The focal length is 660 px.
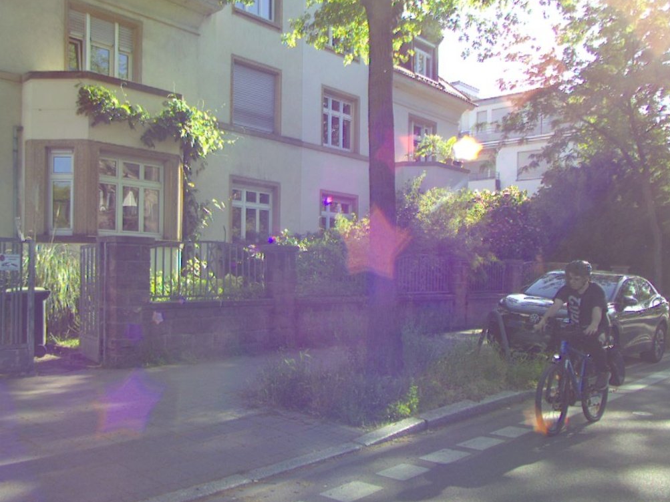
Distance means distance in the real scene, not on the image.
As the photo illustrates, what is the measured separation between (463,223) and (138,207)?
34.7 feet

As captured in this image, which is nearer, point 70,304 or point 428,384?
point 428,384

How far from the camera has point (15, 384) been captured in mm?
7020

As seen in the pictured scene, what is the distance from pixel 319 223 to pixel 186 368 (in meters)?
12.3

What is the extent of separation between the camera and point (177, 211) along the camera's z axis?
14.5 meters

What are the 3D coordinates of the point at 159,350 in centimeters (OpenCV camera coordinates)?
(-255, 140, 936)

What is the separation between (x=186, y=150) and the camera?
1612 centimetres

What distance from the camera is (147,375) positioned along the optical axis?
808 centimetres

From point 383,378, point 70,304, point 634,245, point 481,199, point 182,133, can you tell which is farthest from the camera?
point 634,245

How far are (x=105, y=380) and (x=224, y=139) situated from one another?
10823 mm

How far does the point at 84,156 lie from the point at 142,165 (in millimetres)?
2833

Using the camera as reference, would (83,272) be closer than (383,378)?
No

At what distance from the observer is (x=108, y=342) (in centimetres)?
890

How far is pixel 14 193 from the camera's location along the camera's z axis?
1253 cm

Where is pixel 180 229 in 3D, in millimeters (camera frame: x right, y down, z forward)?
(-3612, -485, 15141)

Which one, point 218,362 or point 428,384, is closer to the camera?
point 428,384

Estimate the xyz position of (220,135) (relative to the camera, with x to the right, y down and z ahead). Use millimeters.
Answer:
(-3045, -2954, 17464)

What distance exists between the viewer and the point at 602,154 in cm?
3077

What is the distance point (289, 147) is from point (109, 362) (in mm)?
11966

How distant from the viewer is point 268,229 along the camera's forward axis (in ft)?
64.0

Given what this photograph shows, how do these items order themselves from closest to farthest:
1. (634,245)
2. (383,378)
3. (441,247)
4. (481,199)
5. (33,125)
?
(383,378)
(33,125)
(441,247)
(481,199)
(634,245)

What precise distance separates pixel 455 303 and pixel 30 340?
36.4ft

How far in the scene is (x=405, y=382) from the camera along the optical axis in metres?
7.85
